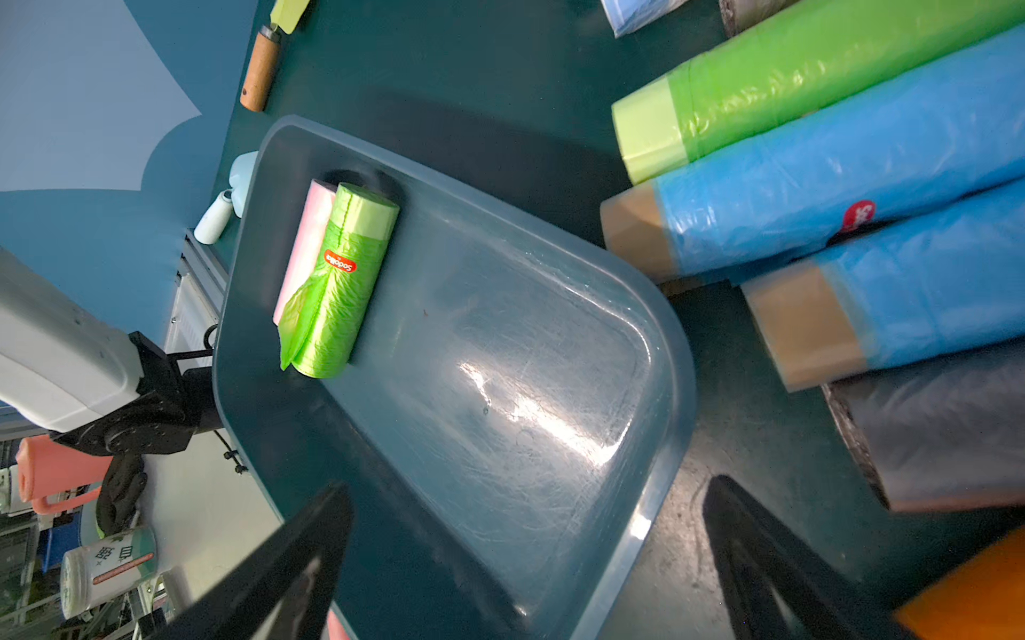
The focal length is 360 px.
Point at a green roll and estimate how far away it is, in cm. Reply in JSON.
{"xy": [322, 316], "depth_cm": 28.3}
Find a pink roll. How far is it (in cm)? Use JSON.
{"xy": [322, 192], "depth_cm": 29.6}
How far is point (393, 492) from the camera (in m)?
0.288
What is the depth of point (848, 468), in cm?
15.6
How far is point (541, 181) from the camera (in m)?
0.236
